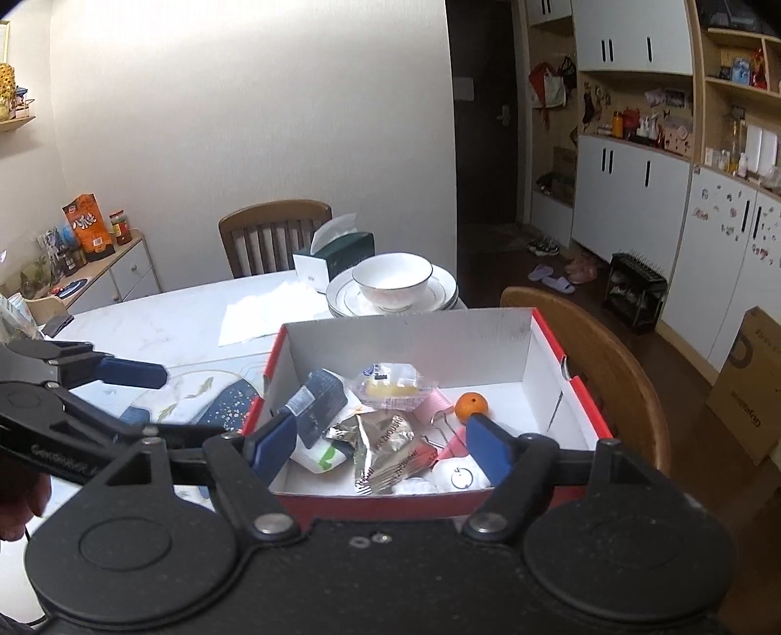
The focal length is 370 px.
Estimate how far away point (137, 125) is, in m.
0.997
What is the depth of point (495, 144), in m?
2.703
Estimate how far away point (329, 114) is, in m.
1.138
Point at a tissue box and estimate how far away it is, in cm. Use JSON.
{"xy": [316, 269], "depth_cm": 64.6}
